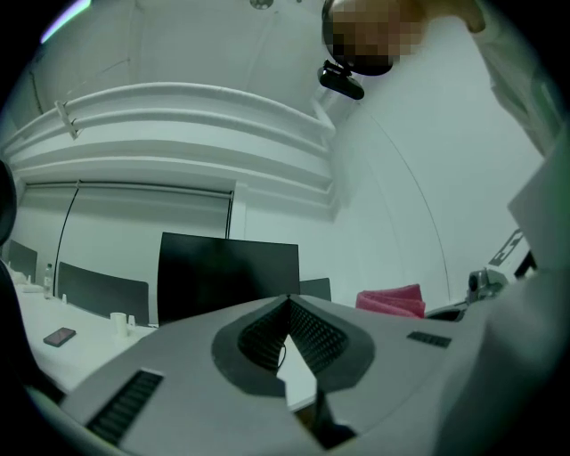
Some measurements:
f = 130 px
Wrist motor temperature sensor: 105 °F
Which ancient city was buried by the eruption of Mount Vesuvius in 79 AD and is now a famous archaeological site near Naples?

The city was Pompeii.

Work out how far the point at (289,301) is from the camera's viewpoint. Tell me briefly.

Maybe 0.102 meters.

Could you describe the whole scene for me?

This is a wide-angle view of a pale indoor room with white walls and large pipes or ducts running near the ceiling. A dark screen stands near the middle, with a white table on the left holding a phone-like object and some small white items. A pinkish-red cloth-like item lies on the right, and a person with a blurred face leans in at the top right.

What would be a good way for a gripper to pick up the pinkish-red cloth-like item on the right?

Pinch a raised fold and lift gently.

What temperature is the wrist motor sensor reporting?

105 °F

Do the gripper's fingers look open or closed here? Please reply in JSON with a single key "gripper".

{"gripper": "closed"}

